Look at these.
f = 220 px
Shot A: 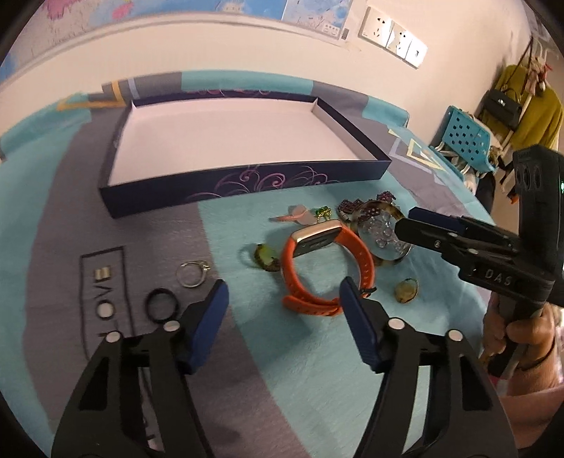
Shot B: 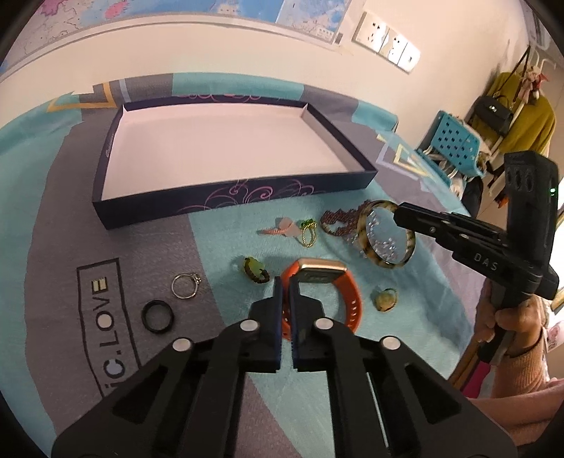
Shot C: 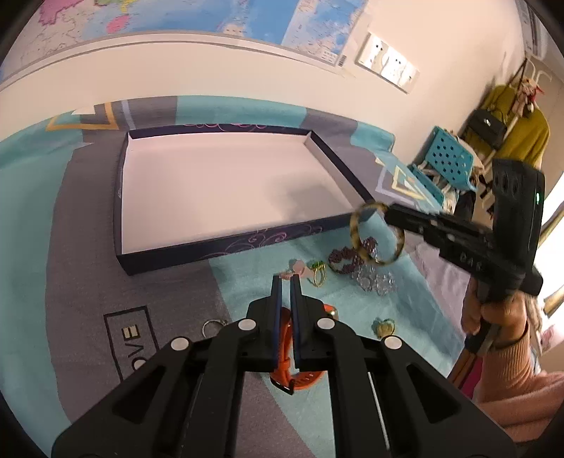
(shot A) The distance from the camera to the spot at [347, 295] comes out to 10.2 centimeters.
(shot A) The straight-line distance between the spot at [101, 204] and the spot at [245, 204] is 13.0 centimeters.
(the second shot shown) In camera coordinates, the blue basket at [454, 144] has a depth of 61.4 centimeters.
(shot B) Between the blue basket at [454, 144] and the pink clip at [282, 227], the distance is 88.0 centimeters.
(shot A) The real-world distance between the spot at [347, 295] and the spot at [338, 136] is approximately 27.1 centimeters.
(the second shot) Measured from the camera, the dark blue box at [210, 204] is 17.0 centimeters away.
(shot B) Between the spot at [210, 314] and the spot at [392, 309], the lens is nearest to the spot at [210, 314].
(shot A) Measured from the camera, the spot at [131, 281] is 11.1 centimeters away.
